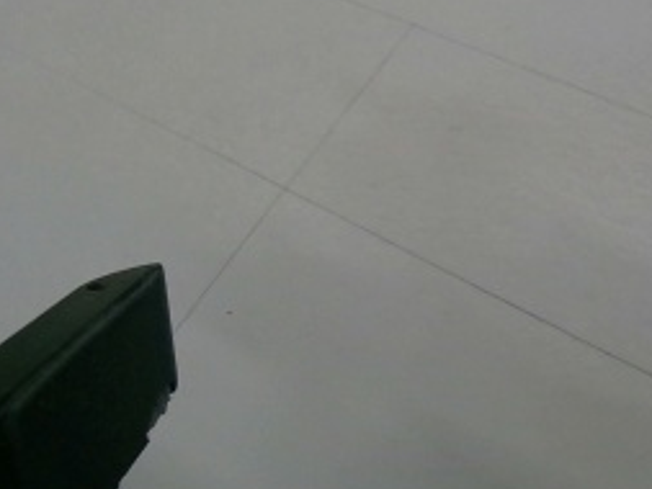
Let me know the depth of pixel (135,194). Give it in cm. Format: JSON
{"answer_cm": 21.7}

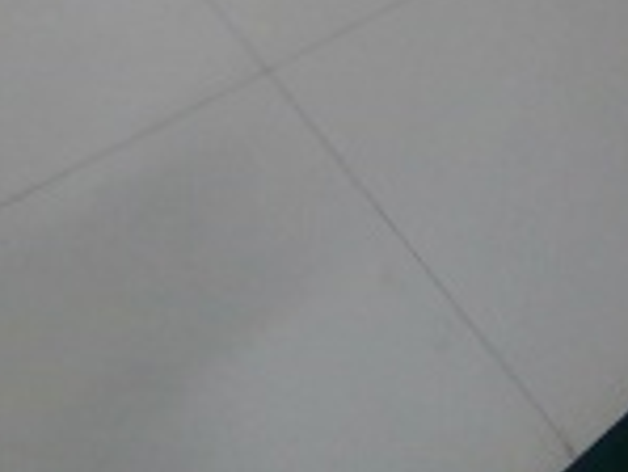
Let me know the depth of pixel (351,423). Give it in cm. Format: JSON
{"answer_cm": 19.4}

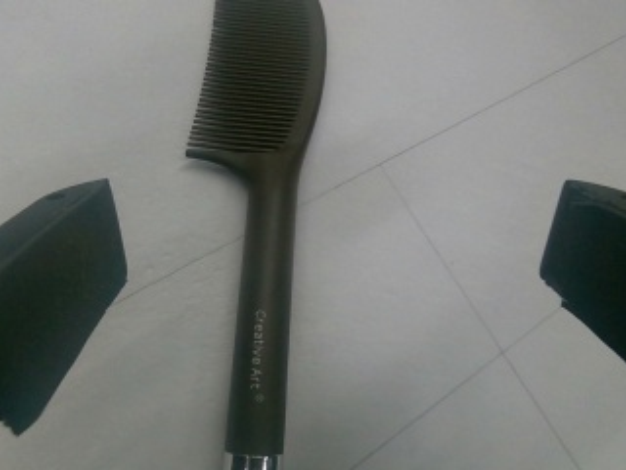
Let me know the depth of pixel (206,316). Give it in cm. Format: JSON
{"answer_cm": 15.5}

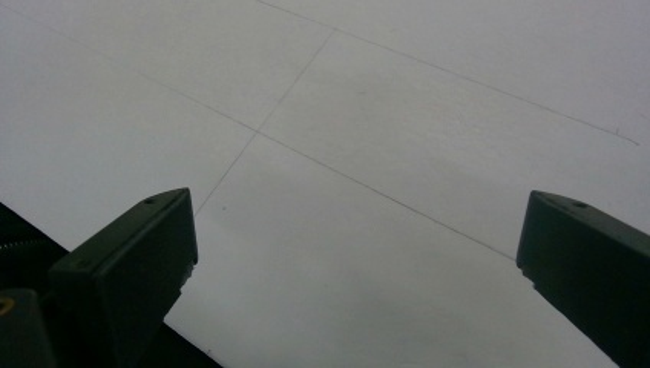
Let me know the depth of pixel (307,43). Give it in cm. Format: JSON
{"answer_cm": 22.4}

